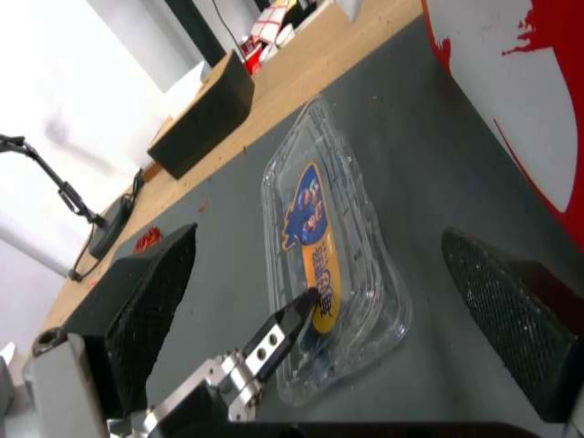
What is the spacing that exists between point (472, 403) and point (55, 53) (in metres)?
0.904

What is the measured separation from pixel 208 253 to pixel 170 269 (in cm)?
34.4

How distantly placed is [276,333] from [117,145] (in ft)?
2.703

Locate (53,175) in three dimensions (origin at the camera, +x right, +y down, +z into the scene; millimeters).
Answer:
(-632, -89, 775)

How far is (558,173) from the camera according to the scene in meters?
0.138

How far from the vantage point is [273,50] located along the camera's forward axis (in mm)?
966

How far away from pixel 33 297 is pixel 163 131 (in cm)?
91.1

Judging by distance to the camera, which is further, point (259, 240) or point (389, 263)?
point (259, 240)

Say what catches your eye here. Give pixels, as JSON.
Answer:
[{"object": "container", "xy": [340, 243]}]

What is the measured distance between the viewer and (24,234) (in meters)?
1.071

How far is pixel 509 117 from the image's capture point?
0.520 ft

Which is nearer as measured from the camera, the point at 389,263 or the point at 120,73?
the point at 389,263

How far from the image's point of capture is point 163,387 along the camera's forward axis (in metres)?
0.353

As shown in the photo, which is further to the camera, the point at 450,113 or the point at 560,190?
the point at 450,113

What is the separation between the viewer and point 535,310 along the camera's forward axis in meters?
0.075

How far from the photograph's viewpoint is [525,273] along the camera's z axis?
84 millimetres

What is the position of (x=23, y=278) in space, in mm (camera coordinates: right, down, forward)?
(-989, 159, 1078)

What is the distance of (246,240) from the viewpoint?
0.386 m
